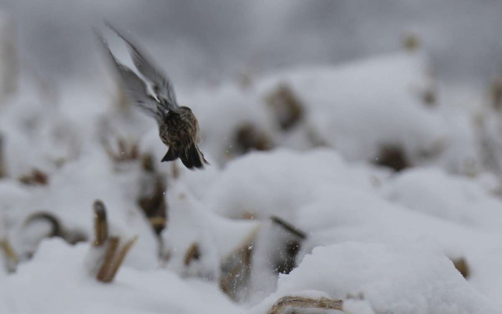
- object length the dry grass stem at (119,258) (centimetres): 5
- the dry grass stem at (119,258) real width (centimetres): 1
